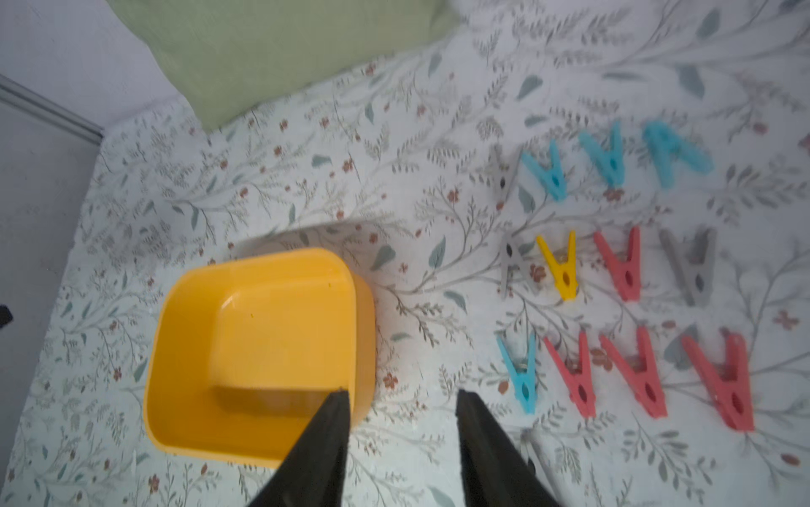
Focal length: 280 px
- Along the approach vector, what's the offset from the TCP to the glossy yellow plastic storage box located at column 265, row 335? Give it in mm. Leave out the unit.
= 195
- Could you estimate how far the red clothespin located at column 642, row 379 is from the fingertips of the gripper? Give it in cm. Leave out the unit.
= 20.3
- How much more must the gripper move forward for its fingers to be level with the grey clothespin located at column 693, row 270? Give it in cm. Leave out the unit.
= 11.6
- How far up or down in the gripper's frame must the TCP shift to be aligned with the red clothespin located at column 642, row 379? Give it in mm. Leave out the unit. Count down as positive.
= 79
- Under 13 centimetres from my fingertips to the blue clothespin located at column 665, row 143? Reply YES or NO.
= NO
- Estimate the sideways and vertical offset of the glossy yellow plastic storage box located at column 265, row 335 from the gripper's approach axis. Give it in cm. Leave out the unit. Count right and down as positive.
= [-16.4, 14.9]
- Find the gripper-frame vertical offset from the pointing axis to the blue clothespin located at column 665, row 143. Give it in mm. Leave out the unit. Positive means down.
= -56
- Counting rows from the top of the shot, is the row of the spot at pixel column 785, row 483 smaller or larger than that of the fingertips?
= larger
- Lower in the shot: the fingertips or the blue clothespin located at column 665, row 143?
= the fingertips
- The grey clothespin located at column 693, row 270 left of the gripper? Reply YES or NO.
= NO
